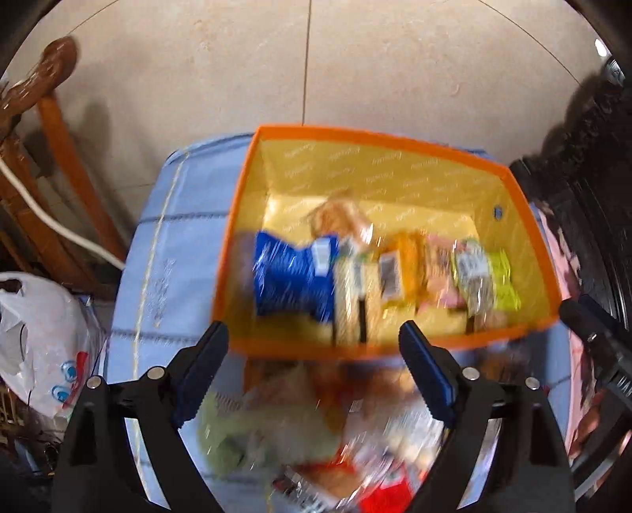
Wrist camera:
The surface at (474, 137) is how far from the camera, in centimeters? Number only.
33.1

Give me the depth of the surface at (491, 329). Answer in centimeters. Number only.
22.3

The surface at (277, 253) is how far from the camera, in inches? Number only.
9.6

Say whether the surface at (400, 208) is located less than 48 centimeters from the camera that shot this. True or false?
true

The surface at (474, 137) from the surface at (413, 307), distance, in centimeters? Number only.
34.2

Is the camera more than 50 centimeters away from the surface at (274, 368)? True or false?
false

